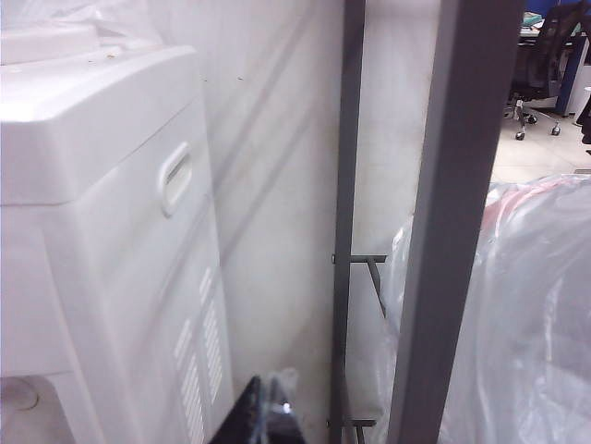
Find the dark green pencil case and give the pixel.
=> I can't tell, because I don't see any dark green pencil case.
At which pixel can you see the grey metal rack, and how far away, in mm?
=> [444, 240], 150 mm
